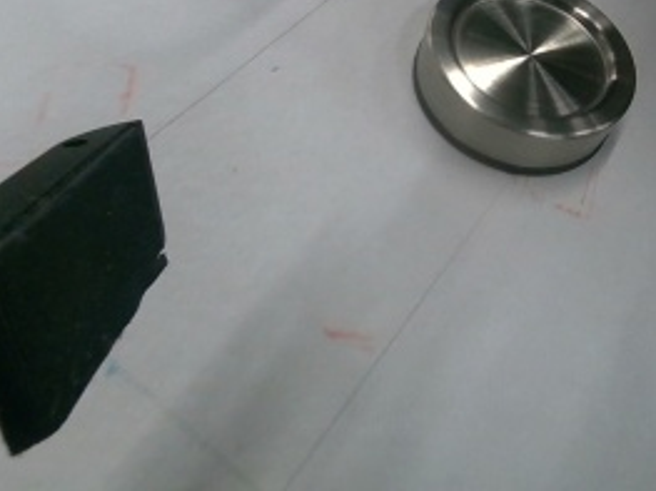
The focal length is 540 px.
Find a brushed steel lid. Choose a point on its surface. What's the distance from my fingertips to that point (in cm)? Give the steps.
Where the fingertips would meet: at (420, 168), depth ≈ 10.8 cm
Brushed steel lid: at (522, 61), depth ≈ 17.7 cm
Ahead = object depth − fingertip depth = 17.7 − 10.8 = 6.9 cm
Right of the fingertips ≈ 3.6 cm
Down from the fingertips ≈ -3.8 cm
Total distance = √(ahead² + right² + down²) = √(6.9² + 3.6² + (-3.8)²) = 8.7 cm
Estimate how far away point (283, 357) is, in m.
0.138
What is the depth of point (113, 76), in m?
0.169
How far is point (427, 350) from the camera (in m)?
0.145
